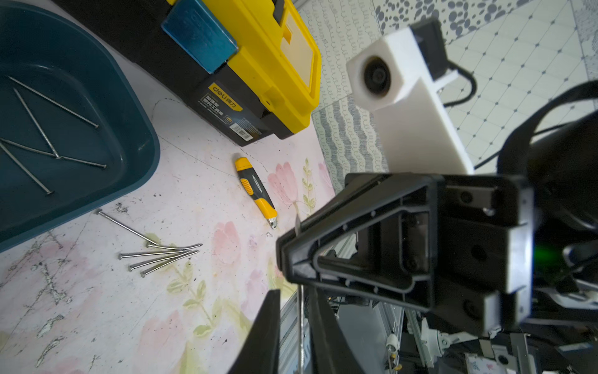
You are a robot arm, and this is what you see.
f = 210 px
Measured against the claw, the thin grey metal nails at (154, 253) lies left.
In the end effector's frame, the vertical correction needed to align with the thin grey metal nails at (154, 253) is 107 mm down.
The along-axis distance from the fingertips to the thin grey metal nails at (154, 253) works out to 136 mm.
